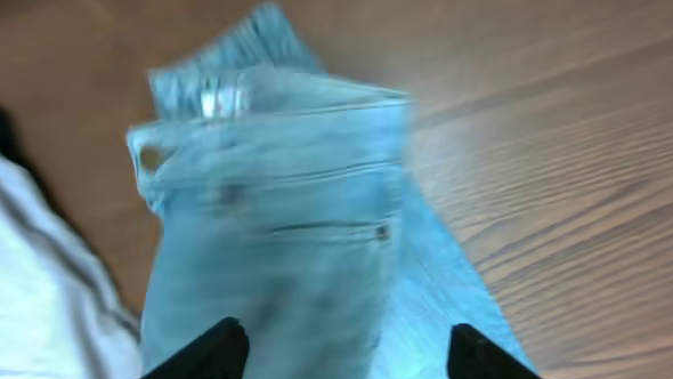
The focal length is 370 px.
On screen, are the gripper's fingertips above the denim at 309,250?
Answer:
No.
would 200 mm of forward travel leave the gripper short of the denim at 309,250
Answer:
no
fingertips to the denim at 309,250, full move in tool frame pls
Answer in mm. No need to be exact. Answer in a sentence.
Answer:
You'd move 27 mm to the left, 74 mm down and 156 mm forward.
